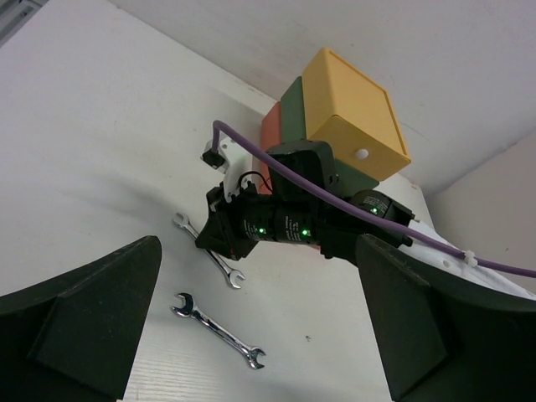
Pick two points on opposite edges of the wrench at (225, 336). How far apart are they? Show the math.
Actual size: about 12.7 cm
Edges: (184, 305), (256, 359)
Size in the image = sqrt((256 - 184)^2 + (359 - 305)^2) = 90 px
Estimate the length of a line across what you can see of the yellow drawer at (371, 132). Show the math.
Actual size: about 24.5 cm
Edges: (302, 82), (410, 160)
Size in the image = sqrt((410 - 302)^2 + (160 - 82)^2) = 133 px
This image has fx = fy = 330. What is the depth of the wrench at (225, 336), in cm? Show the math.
Depth = focal length * actual size / size in the image = 330 * 12.7 / 90 = 46.6 cm
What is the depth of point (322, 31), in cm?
72.9
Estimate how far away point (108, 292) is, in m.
0.10
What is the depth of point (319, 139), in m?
0.53
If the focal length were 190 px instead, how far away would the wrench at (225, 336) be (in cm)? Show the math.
Depth = focal length * actual size / size in the image = 190 * 12.7 / 90 = 26.8 cm
